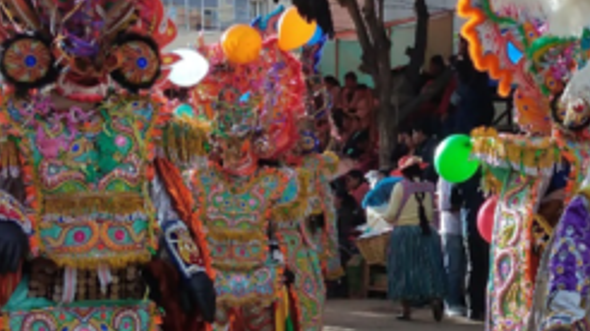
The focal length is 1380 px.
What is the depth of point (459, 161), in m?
7.408
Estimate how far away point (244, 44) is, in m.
9.500
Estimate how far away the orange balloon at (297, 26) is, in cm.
968.0
